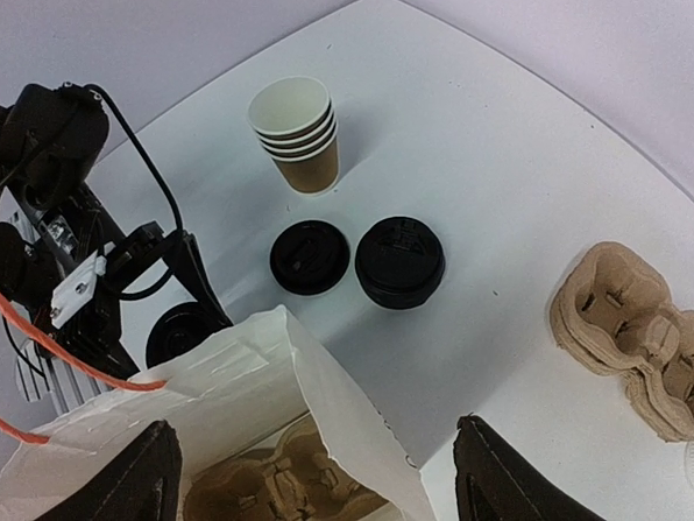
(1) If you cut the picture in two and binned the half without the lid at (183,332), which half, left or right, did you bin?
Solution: right
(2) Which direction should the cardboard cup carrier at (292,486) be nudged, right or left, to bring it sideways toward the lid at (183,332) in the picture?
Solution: left
